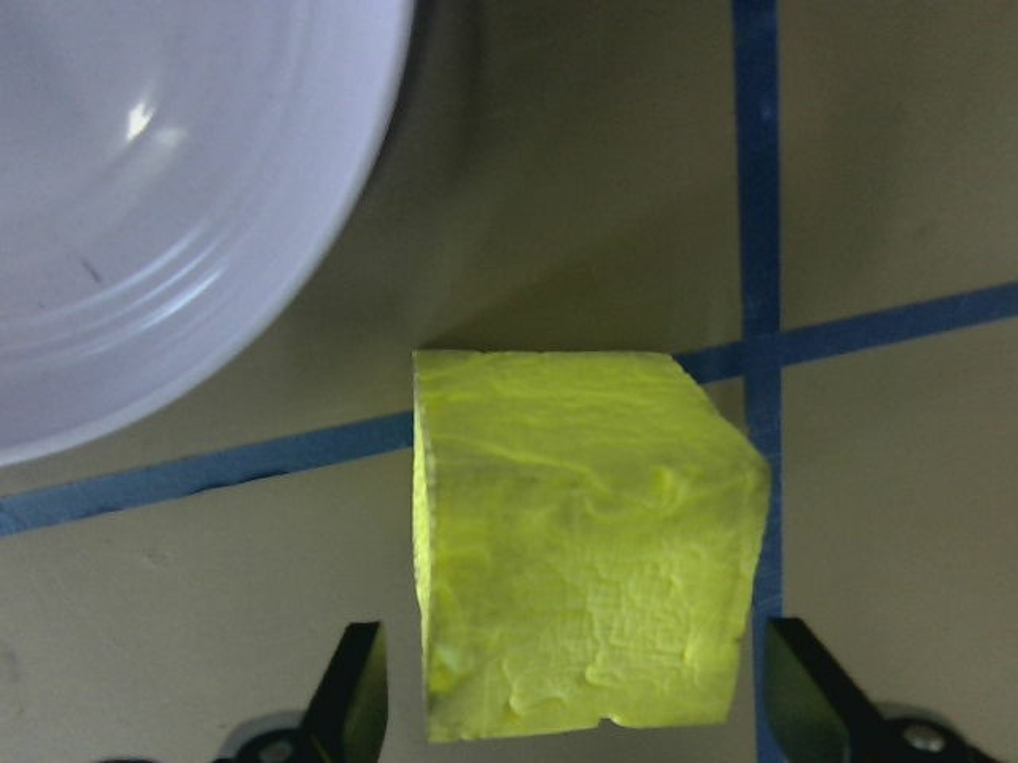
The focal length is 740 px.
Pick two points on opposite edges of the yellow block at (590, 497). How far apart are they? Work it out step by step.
True span ≈ 8.1 cm
Endpoints: (590, 352), (590, 727)
Apparent span = 727 - 352 = 375 px
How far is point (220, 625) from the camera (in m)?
0.194
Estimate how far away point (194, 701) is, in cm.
20.3
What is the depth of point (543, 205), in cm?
16.2
